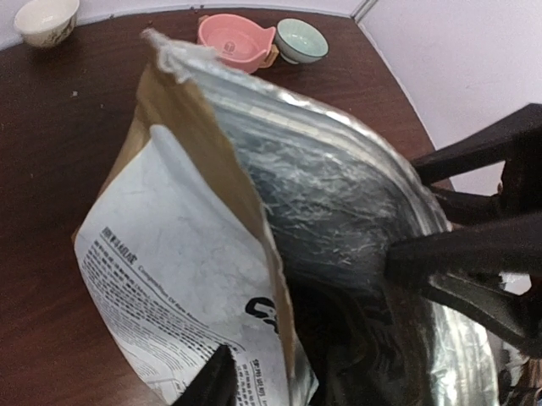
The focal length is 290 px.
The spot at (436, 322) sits eleven centimetres from the camera.
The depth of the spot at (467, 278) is nine centimetres.
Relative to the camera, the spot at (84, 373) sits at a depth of twenty-five centimetres.
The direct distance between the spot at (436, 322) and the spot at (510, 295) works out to three centimetres.
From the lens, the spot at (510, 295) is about eight centimetres away.
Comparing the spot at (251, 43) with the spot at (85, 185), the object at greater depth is the spot at (251, 43).
